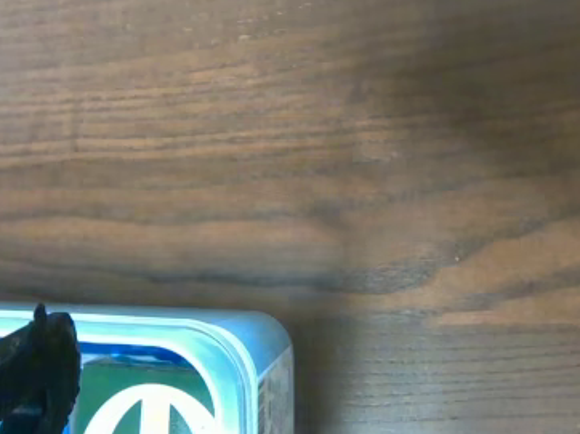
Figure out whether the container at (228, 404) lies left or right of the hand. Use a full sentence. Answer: To reach the container at (228, 404), the hand has to go left.
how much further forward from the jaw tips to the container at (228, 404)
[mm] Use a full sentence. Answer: In the pointing direction, the distance still to close between the jaws and the container at (228, 404) is 45 millimeters.
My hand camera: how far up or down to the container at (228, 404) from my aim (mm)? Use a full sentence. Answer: Viewed through the wrist-mounted camera, the container at (228, 404) is displaced vertically from the gripper's boresight by 63 millimeters down.
